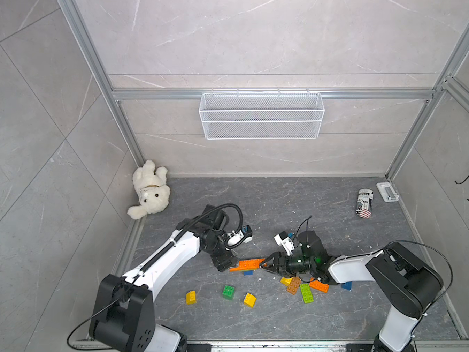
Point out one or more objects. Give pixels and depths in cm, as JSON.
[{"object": "white teddy bear", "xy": [153, 191], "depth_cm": 105.3}, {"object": "flag pattern can", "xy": [364, 195], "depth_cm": 111.1}, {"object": "white wire mesh basket", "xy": [299, 119], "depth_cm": 95.5}]
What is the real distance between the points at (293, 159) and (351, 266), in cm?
68.1
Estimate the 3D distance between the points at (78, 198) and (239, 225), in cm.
52.1
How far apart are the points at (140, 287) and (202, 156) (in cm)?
81.3
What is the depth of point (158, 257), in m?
0.515
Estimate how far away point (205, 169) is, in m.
1.248
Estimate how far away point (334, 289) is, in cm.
88.6
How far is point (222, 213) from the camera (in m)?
0.726
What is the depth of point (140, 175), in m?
1.124
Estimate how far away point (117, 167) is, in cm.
103.0
